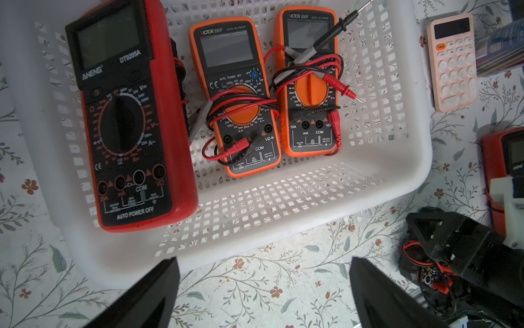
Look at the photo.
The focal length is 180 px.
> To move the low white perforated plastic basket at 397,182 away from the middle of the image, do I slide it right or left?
right
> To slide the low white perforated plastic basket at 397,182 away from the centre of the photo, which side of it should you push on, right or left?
left
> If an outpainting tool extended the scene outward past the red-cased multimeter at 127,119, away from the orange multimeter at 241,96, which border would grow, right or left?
left
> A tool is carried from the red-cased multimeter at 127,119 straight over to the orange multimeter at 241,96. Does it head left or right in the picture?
right
